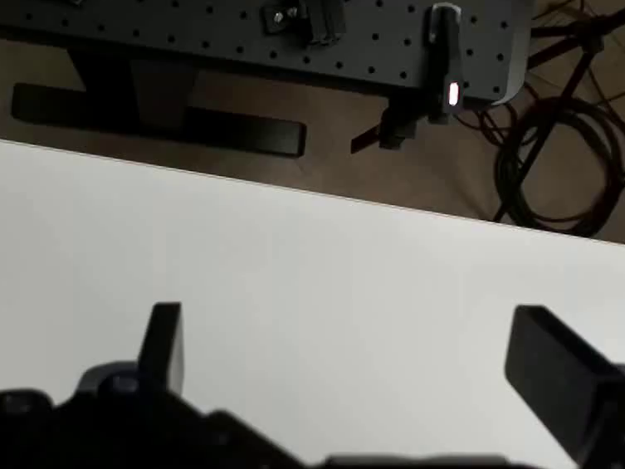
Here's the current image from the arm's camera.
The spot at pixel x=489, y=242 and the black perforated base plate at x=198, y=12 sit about 35.2 centimetres from each other.
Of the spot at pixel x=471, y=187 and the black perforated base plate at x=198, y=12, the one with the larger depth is the spot at pixel x=471, y=187.
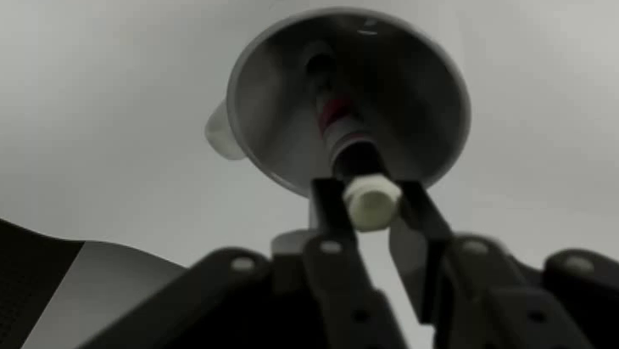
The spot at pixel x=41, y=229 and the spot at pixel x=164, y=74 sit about 21.3 centimetres from each other.
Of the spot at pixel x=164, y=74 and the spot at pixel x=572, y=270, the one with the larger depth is the spot at pixel x=164, y=74.
